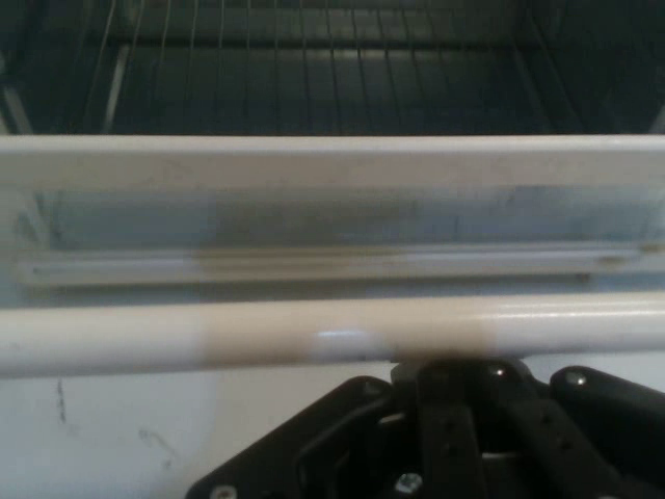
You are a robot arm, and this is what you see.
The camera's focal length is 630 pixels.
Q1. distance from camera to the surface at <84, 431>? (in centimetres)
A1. It's about 37.2 cm away.

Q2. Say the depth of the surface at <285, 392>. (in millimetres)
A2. 394 mm.

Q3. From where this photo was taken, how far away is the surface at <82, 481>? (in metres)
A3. The surface at <82, 481> sits about 0.354 m away.

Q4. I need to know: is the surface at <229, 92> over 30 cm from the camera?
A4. yep

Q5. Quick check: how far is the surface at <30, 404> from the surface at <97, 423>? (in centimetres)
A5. Around 4.3 cm.

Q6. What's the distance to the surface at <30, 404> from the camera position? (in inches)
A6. 14.9 in, roughly.

